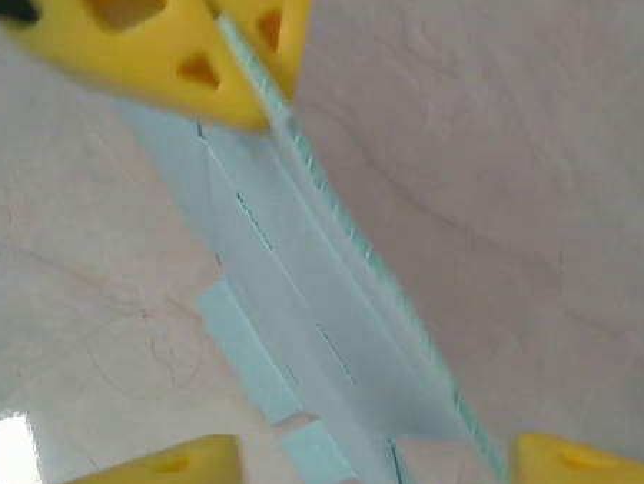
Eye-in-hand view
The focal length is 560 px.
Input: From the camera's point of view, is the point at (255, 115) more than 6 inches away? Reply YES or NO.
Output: NO.
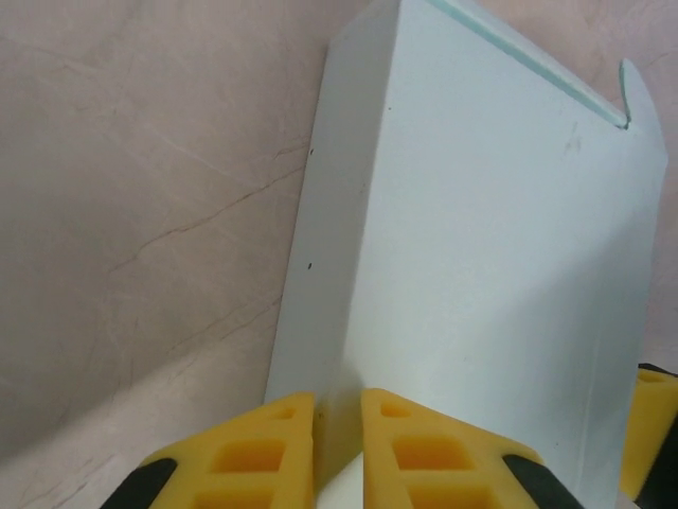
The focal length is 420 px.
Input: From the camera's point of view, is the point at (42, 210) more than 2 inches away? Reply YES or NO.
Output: YES.
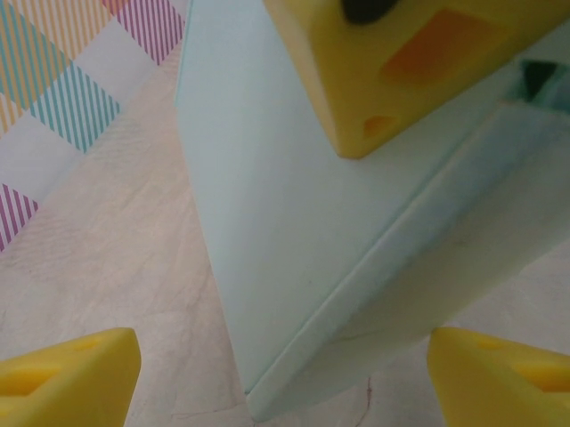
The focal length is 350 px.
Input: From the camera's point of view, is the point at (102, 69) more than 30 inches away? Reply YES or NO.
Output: NO.
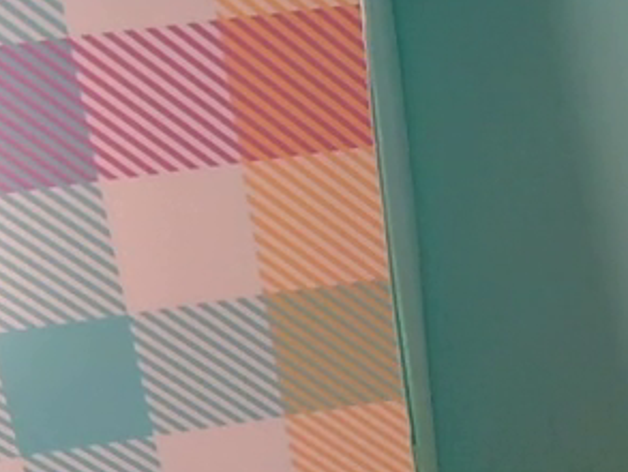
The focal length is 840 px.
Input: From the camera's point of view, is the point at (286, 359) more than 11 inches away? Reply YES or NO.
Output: YES.
